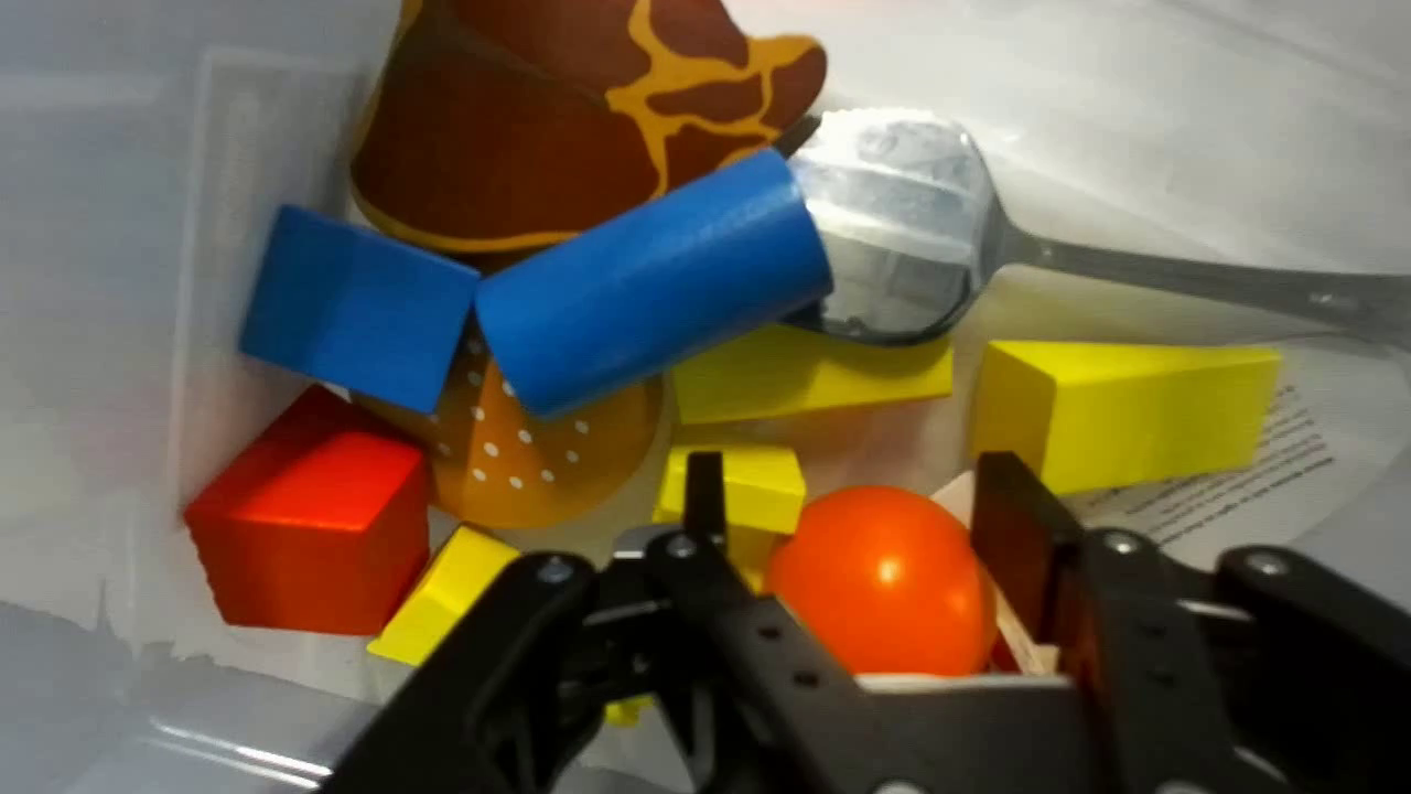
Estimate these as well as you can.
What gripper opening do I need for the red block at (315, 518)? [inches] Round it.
2 in
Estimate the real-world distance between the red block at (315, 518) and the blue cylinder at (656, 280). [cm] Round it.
8 cm
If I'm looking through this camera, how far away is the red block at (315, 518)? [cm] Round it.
15 cm
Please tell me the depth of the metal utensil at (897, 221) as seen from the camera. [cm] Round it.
16 cm
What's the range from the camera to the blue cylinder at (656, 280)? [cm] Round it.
13 cm
